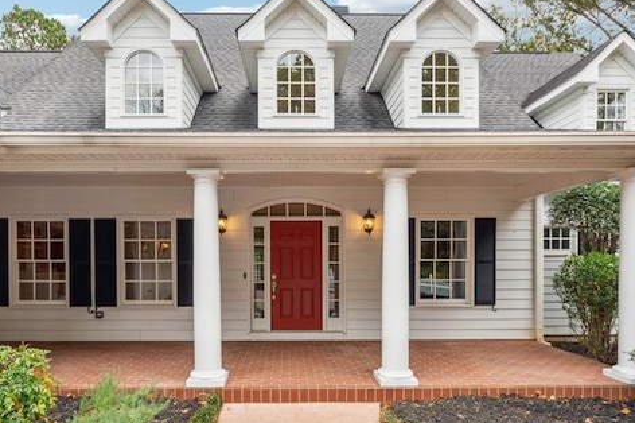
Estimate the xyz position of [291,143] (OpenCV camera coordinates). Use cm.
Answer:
(-29, -74, 486)

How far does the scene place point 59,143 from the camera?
4637 mm

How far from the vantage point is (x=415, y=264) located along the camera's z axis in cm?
769

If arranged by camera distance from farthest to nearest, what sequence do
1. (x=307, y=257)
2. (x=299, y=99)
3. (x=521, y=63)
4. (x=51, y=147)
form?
(x=521, y=63) → (x=307, y=257) → (x=299, y=99) → (x=51, y=147)

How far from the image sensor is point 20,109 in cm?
596

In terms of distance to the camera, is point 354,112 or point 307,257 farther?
point 307,257

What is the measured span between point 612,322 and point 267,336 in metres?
5.26

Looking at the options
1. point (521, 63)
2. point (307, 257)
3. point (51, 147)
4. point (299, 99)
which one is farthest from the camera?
point (521, 63)

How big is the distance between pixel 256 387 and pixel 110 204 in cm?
409

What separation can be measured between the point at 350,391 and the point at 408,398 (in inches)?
25.8

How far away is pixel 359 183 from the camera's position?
7266mm

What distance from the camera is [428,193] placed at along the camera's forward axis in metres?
7.72

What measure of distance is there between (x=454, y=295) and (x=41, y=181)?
23.2 feet

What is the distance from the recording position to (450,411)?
4.76 metres

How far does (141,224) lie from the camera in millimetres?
7378

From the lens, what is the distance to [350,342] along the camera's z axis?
7.27 metres

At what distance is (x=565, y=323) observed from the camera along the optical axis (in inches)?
333

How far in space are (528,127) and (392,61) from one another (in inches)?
80.7

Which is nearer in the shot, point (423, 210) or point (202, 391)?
point (202, 391)

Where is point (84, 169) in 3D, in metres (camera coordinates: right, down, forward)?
(-2.75, -0.50, 5.12)

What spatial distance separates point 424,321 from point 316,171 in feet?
12.3

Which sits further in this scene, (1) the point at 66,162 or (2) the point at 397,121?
(2) the point at 397,121

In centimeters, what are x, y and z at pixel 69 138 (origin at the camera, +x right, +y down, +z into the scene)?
(-264, -78, 462)
